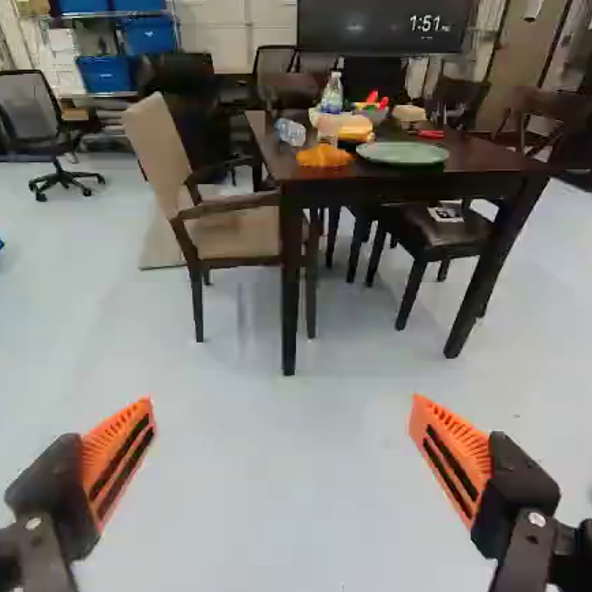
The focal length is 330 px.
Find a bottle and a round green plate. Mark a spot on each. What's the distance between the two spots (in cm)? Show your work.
Bottle: at (291, 131), depth ≈ 100.3 cm
Round green plate: at (430, 152), depth ≈ 93.7 cm
Offset across the image ≈ 41.3 cm
Depth offset = 100.3 - 93.7 = 6.6 cm
Straight-line distance = √(offset across the image² + depth offset²) = √(41.3² + 6.6²) = 41.8 cm
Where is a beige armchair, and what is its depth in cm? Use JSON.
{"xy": [228, 231], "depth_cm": 116.2}
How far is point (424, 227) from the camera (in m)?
1.235
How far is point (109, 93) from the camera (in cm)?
330.2
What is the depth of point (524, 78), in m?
4.473
